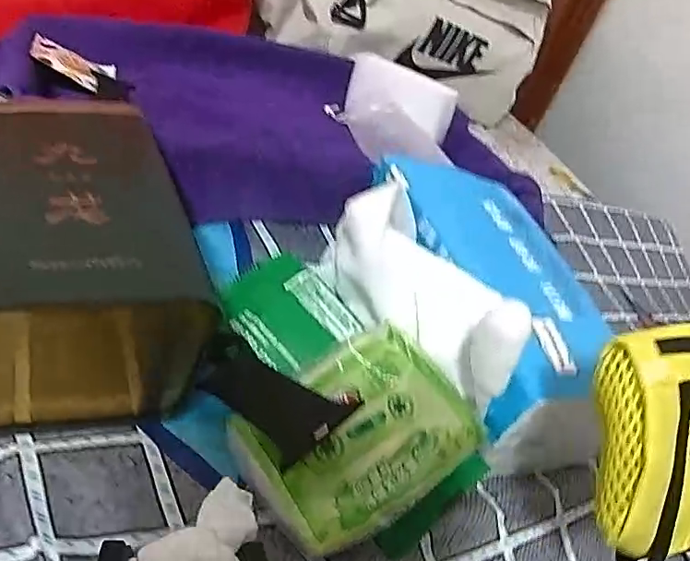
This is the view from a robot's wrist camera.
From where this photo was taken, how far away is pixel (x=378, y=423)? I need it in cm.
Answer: 18.2 cm
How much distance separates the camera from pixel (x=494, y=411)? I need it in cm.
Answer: 20.7 cm
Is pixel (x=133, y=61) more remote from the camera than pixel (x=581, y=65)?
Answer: nope
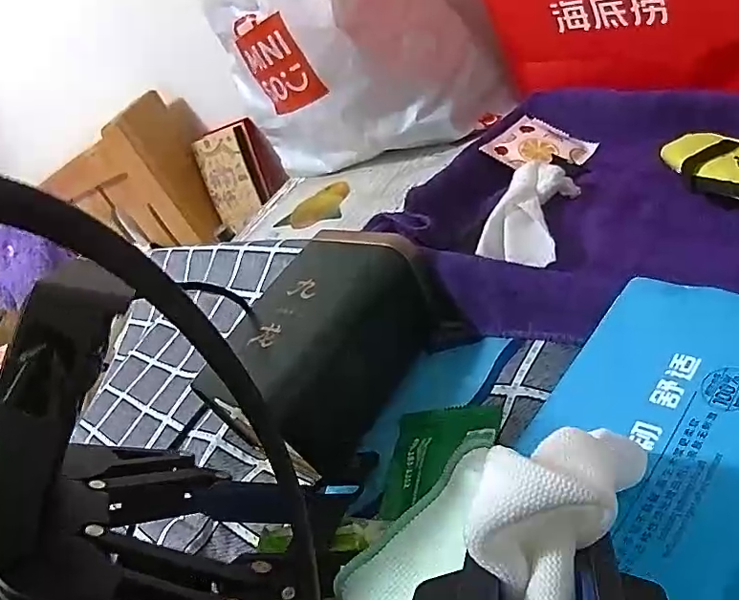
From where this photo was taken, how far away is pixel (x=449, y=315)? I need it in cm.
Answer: 31.9 cm
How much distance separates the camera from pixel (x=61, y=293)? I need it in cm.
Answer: 14.7 cm
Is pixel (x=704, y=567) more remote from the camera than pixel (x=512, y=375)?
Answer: nope
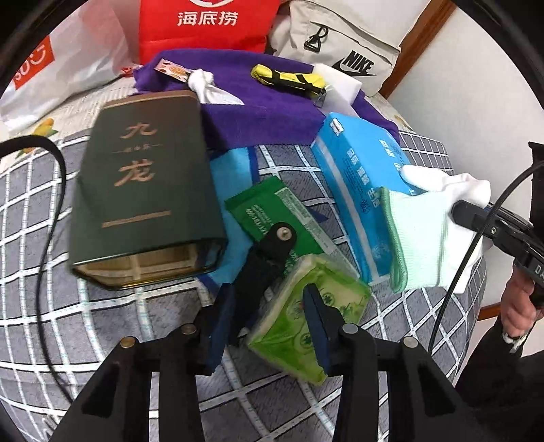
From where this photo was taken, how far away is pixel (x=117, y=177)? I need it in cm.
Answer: 7.7 cm
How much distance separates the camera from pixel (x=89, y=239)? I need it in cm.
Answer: 6.4 cm
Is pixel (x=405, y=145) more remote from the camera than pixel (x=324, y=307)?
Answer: yep
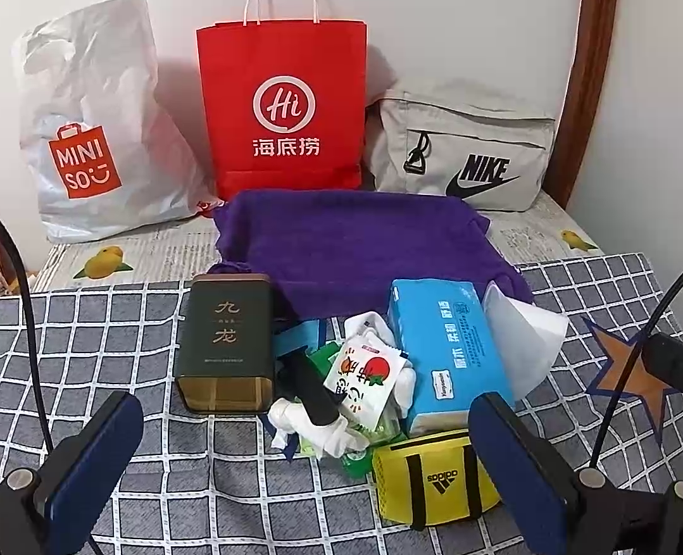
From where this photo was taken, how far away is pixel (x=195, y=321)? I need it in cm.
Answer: 32.0 cm
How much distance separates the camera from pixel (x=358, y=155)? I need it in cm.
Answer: 56.5 cm
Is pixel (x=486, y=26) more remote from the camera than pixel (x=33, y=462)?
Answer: yep
